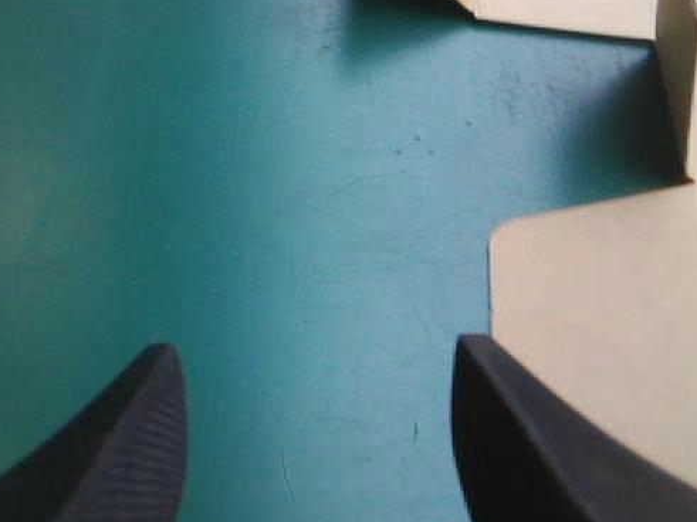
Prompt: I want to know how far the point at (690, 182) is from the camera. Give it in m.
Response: Close to 0.361 m.

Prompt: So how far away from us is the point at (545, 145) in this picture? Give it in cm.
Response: I'd say 36.6 cm.

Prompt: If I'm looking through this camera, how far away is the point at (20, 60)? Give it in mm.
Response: 373 mm or so.

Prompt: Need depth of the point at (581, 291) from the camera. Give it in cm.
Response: I'd say 32.9 cm.

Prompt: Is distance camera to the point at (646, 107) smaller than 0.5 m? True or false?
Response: true

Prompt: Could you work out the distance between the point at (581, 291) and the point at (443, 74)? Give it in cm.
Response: Somewhere around 14.0 cm.

